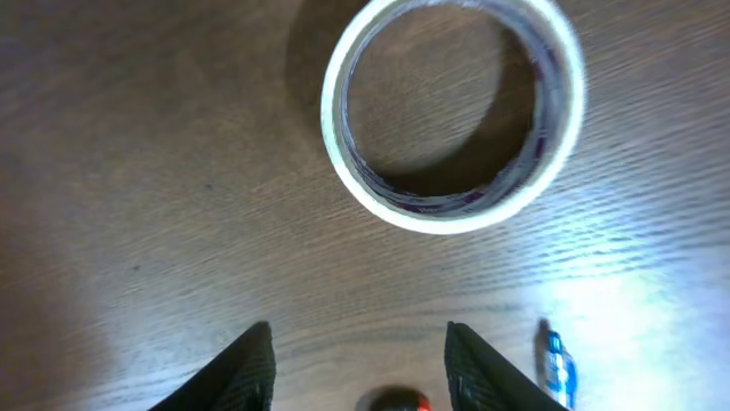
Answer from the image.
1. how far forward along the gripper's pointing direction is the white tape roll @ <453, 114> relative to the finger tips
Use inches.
about 3 in
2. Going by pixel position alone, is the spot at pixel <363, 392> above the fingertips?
nope
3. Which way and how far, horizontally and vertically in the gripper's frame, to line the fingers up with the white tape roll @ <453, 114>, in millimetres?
right by 37 mm and up by 41 mm
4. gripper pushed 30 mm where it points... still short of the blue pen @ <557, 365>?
yep
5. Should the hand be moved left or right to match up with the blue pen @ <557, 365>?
right
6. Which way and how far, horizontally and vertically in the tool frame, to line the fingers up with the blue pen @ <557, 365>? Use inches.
right by 4 in and down by 3 in
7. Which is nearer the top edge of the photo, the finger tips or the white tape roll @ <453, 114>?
the white tape roll @ <453, 114>
